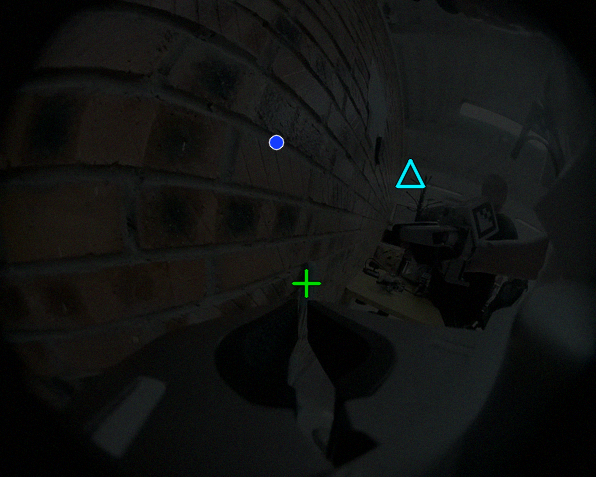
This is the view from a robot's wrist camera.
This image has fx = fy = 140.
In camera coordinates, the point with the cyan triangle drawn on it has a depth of 297.1 cm.
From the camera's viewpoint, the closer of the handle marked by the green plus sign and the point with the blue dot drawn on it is the point with the blue dot drawn on it.
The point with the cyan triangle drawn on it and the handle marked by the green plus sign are 431.9 cm apart.
